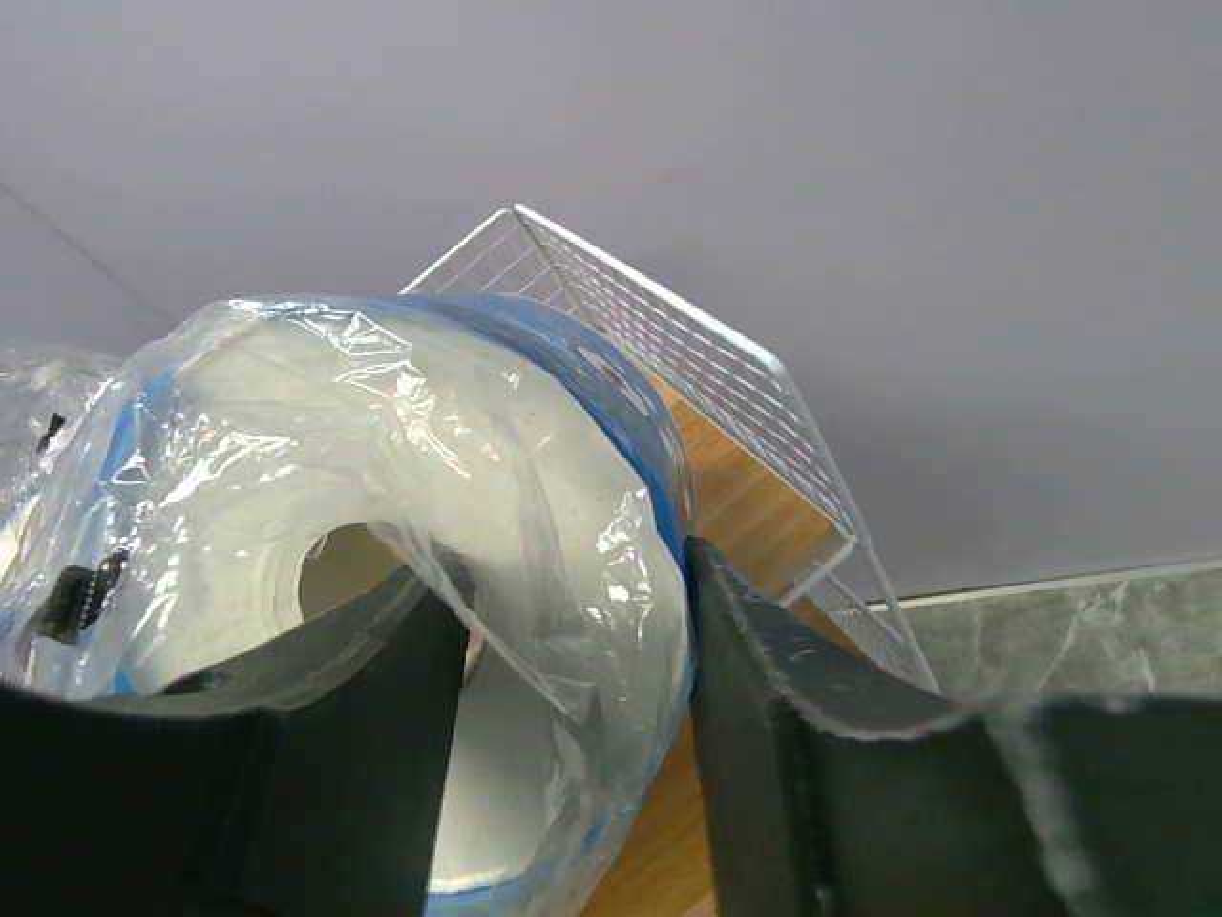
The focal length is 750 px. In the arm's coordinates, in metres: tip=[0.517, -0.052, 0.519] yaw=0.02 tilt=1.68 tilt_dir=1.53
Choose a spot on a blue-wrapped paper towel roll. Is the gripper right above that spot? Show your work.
Blue-wrapped paper towel roll: at (472, 428)
Spot straight below the gripper: (578, 552)
Error right in the picture ≈ 0.001 m
Error up in the picture ≈ -0.003 m
Picture right, in the arm's axes = (cos(yaw), sin(yaw)) = (cos(0.02), sin(0.02)) = (1.000, 0.020)
Picture up, in the arm's axes = (-sin(yaw), cos(yaw)) = (-0.020, 1.000)
Move = error right * picture right + error up * picture up = 0.001 * (1.000, 0.020) + (-0.003) * (-0.020, 1.000) = (0.001, -0.003) m
New position = tip + move = (0.517, -0.052) + (0.001, -0.003) = (0.518, -0.055) m
Distance to move = sqrt(0.001^2 + (-0.003)^2) = 0.003 m
Lined up (within 0.02 m)? 0.003 < 0.02, so yes
